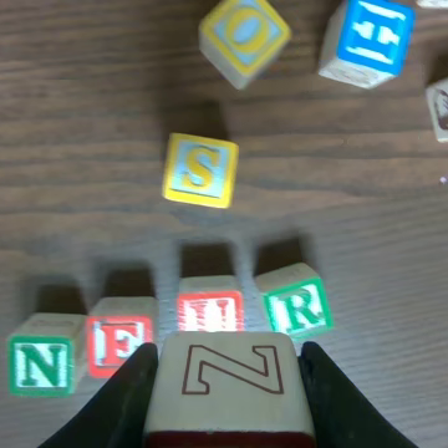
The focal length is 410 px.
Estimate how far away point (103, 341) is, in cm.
18.9
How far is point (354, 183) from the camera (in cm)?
21.8
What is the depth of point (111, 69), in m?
0.203
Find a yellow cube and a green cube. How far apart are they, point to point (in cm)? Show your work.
Yellow cube: pixel (200, 157), depth ≈ 18.2 cm
Green cube: pixel (289, 285), depth ≈ 19.1 cm
Gap across the image ≈ 7.2 cm
Depth gap = 19.1 - 18.2 = 0.9 cm
Distance = √(gap across the image² + depth gap²) = √(7.2² + 0.9²) = 7.3 cm
